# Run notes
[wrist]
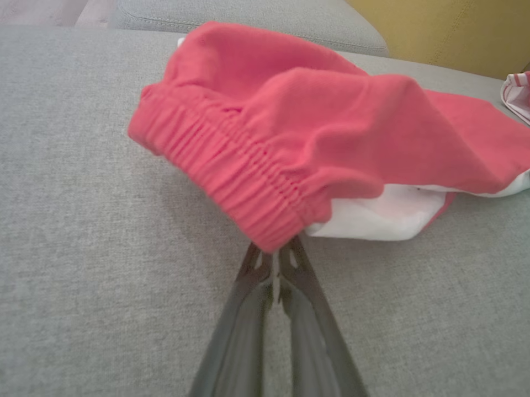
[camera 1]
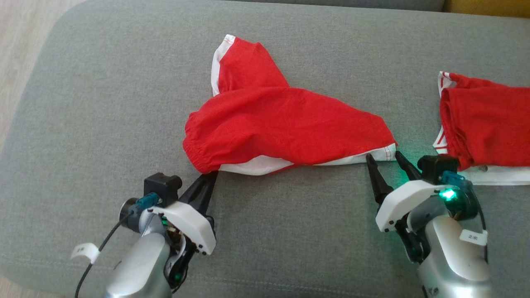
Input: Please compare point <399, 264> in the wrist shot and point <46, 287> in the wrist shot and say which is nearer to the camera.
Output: point <46, 287> in the wrist shot
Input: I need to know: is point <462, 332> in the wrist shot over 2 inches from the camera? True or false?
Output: true
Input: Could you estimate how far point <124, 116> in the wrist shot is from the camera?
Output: 7.0 inches
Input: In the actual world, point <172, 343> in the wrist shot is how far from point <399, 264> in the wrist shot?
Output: 4.6 inches
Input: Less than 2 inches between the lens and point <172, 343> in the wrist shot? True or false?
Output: false
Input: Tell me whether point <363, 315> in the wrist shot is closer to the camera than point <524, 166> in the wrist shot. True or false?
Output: true
